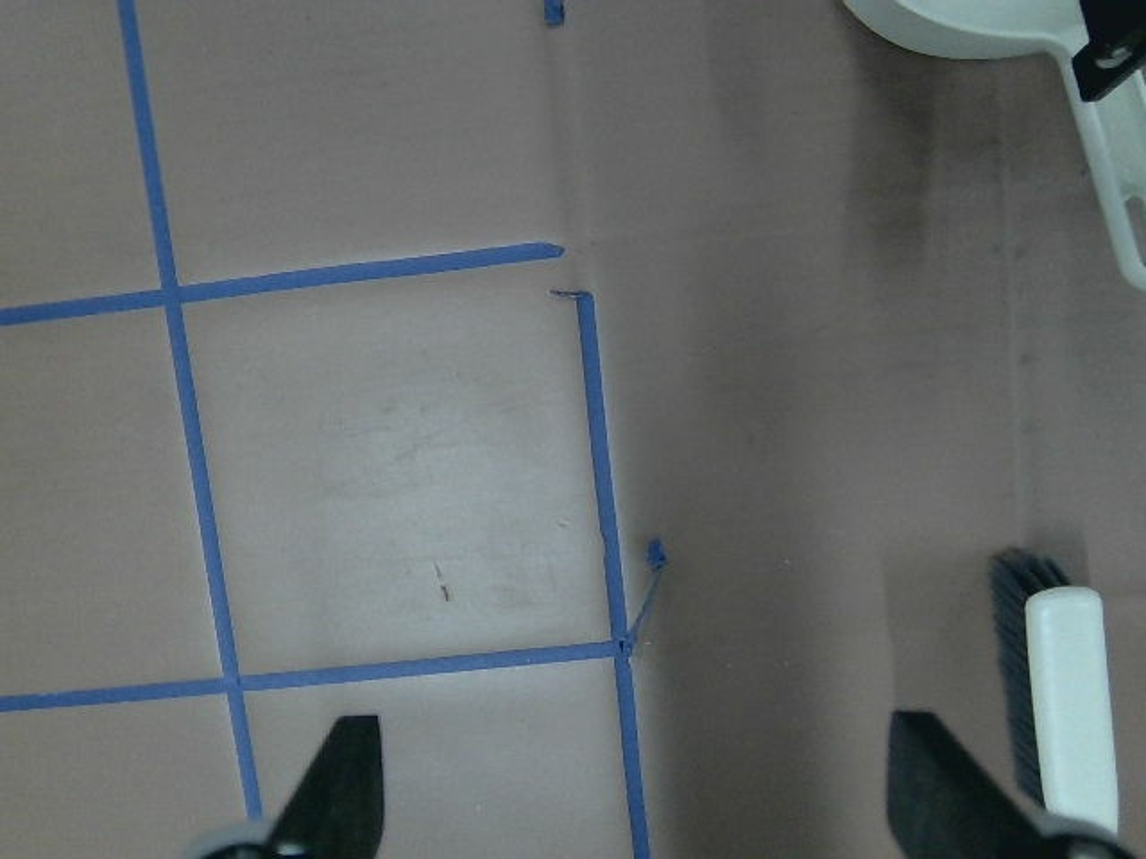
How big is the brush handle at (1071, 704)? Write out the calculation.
Actual size ≈ 12.7 cm
Opposite edges: (1061, 587), (1081, 819)
Size in the image = √((1081 - 1061)² + (819 - 587)²) = 233 px
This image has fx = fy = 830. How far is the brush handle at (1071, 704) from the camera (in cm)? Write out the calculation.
Distance = focal length · actual size / size in the image = 830 · 12.7 / 233 = 45.2 cm
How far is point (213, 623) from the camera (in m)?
0.51
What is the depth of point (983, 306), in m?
0.47
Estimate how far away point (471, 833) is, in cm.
51.9
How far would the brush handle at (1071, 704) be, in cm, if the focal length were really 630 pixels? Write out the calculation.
Distance = focal length · actual size / size in the image = 630 · 12.7 / 233 = 34.3 cm
